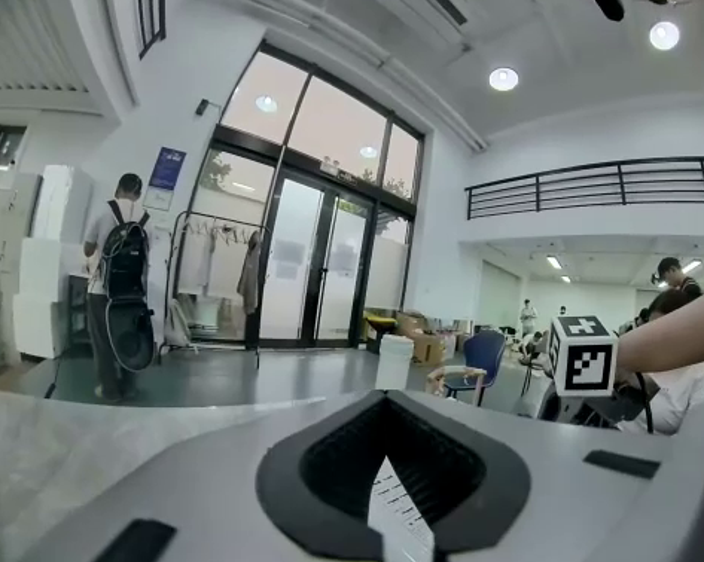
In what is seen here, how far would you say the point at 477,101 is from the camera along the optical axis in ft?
11.288

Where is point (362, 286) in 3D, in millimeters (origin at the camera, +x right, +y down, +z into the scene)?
(158, 82, 3507)

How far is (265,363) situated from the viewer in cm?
241.8

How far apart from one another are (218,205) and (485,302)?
224.89 inches

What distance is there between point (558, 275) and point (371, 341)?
5.267 meters

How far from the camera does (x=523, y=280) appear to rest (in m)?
5.581

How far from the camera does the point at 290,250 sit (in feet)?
9.677

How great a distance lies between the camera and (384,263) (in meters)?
3.749

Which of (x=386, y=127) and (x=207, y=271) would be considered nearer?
(x=207, y=271)

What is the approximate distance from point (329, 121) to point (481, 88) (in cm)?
307.5

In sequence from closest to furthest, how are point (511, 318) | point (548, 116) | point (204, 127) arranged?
point (204, 127)
point (548, 116)
point (511, 318)

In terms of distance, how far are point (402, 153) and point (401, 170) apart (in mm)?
349

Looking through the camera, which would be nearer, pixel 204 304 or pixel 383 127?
pixel 204 304

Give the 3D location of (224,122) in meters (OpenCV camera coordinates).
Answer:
(-1.641, -1.944, 2.333)

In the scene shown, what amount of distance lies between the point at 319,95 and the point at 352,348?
3963mm

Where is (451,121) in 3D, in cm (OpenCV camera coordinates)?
(187.8, -320.9, 363.7)

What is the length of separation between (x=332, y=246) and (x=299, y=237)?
1.617 ft

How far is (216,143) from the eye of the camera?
2.334 metres

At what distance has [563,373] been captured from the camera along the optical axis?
15.7cm

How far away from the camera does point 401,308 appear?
3971 mm

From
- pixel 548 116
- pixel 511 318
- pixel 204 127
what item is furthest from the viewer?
pixel 511 318

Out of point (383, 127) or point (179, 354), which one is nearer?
point (179, 354)

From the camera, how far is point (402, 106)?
3346mm
